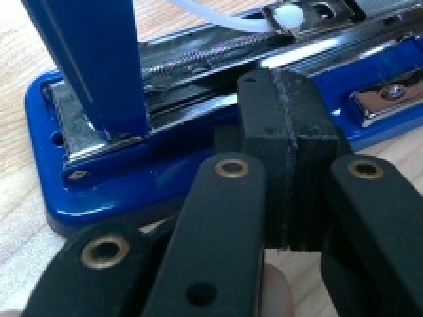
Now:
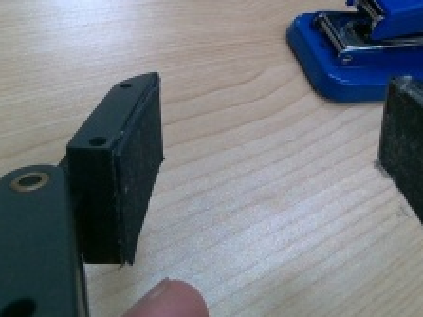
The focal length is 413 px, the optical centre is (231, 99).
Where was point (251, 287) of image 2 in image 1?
out of view
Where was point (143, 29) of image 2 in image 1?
out of view
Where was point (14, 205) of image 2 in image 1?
on the gripper
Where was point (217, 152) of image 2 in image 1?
out of view
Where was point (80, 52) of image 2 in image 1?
out of view
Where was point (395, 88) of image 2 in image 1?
on the gripper
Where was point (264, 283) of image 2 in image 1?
out of view
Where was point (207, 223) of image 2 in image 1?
out of view
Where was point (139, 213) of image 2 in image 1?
on the gripper
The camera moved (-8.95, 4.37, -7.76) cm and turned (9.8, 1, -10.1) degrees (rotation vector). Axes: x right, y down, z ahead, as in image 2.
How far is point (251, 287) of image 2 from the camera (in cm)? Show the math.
Same point in image 1: out of view, so can't triangulate
Estimated depth ≈ 11.5 cm
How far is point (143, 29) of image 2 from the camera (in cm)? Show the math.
Same point in image 1: out of view, so can't triangulate
Estimated depth ≈ 18.1 cm
